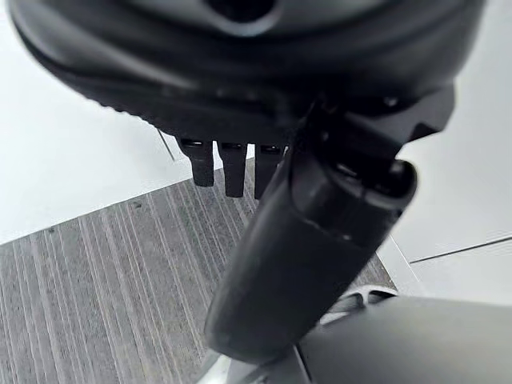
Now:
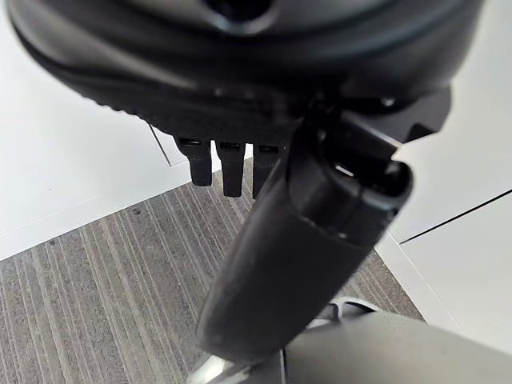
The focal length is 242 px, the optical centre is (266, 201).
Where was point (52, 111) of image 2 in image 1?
[44, 103]
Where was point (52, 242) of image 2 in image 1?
[51, 230]
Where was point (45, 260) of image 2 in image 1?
[43, 248]
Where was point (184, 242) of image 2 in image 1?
[184, 241]
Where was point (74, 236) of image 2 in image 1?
[73, 225]
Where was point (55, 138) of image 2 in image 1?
[49, 130]
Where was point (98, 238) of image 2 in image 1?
[97, 229]
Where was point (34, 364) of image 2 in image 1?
[28, 353]
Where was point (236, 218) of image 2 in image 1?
[239, 219]
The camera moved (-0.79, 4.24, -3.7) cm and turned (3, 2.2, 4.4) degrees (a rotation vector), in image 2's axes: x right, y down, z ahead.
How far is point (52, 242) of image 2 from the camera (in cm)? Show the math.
Same point in image 1: (51, 230)
Lens distortion: small
Without the rotation = (51, 230) rotated by (-3, -2.2, -4.4) degrees = (35, 262)
Disparity in y = 262 - 242 = 20 px
Pixels from centre = 262 - 201 = 61 px
Depth = (focal length * move down - pixels from centre * move ahead) / disparity = (242 * 4.24 - 61 * (-3.7)) / 20 = (1026.08 - (-225.7)) / 20 = 1251.78 / 20 = 62.6 cm
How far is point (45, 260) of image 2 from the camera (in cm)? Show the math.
Same point in image 1: (43, 248)
Lens distortion: small
Without the rotation = (43, 248) rotated by (-3, -2.2, -4.4) degrees = (27, 282)
Disparity in y = 282 - 260 = 22 px
Pixels from centre = 282 - 201 = 81 px
Depth = (focal length * move down - pixels from centre * move ahead) / disparity = (242 * 4.24 - 81 * (-3.7)) / 22 = (1026.08 - (-299.7)) / 22 = 1325.78 / 22 = 60.3 cm
